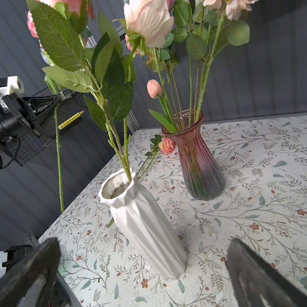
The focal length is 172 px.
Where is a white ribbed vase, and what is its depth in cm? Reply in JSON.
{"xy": [143, 220], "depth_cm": 27.9}
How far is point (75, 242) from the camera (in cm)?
58.0
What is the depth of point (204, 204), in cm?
46.0
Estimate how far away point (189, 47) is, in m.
0.329
